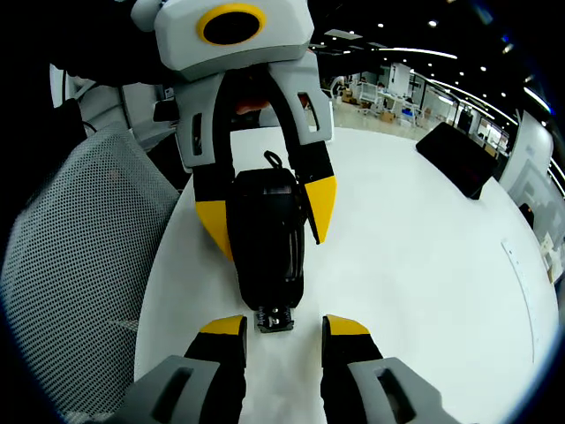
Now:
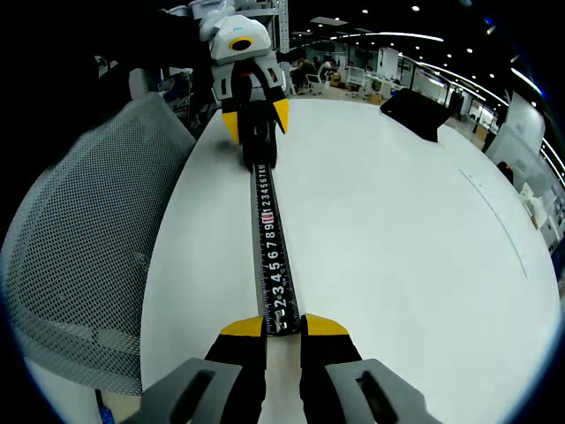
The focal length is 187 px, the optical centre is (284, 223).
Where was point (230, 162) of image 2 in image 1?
[218, 280]
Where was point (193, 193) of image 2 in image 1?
[166, 334]
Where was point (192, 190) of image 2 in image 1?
[164, 328]
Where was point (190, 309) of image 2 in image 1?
out of view
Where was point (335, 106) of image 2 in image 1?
[368, 146]
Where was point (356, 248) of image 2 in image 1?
out of view
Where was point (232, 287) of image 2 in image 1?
out of view
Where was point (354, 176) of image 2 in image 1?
[407, 319]
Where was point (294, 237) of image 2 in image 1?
out of view
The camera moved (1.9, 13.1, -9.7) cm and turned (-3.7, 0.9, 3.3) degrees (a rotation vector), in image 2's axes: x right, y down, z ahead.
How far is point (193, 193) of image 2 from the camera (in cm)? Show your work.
Match in image 1: (166, 334)
Lens distortion: too large to triangulate
Depth by eye ≈ 21.5 cm
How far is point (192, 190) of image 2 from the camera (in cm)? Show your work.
Match in image 1: (164, 328)
Lens distortion: too large to triangulate
Depth by eye ≈ 21.9 cm
